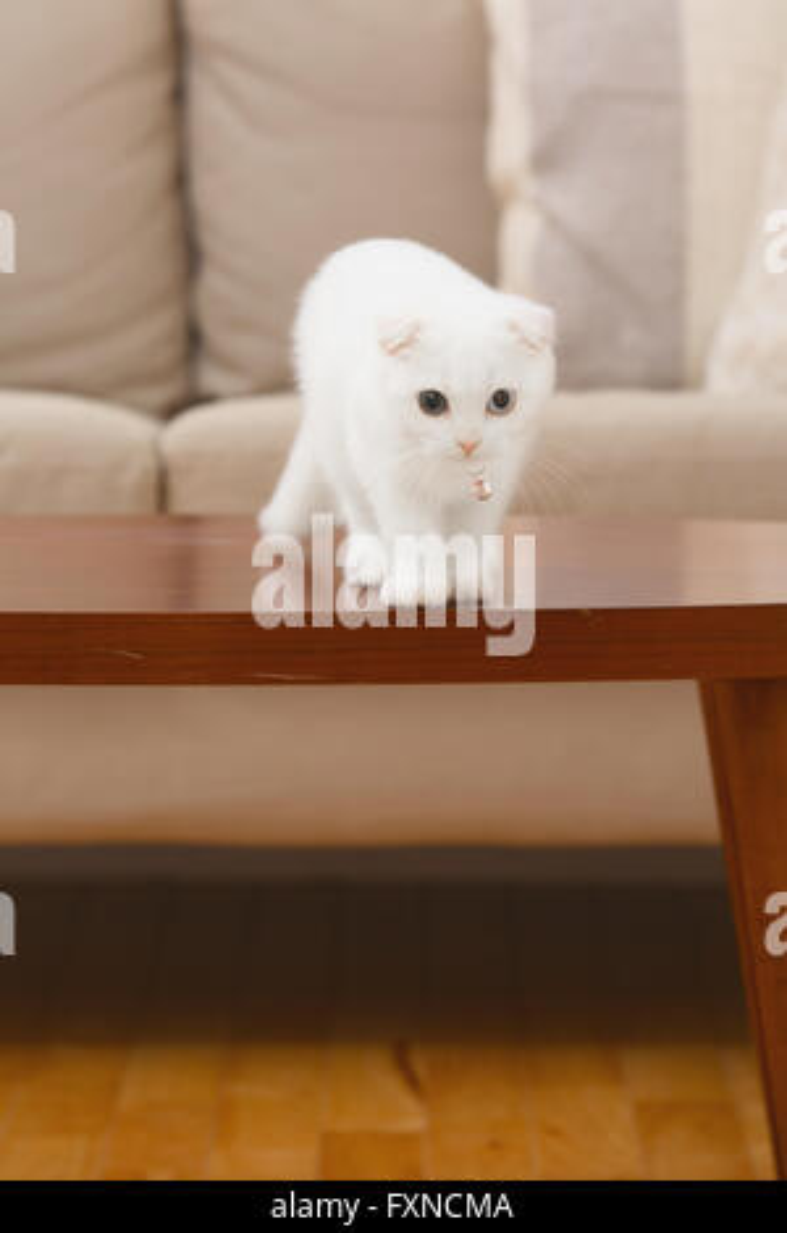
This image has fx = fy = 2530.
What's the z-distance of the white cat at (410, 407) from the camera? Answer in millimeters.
About 1343 millimeters from the camera.

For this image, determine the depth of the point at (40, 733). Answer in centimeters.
I'd say 169.3 centimeters.

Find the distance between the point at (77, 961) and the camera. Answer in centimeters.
Close to 198.3 centimeters.

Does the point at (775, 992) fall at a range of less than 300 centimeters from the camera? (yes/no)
yes

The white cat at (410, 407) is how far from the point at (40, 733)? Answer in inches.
Just about 18.4 inches.

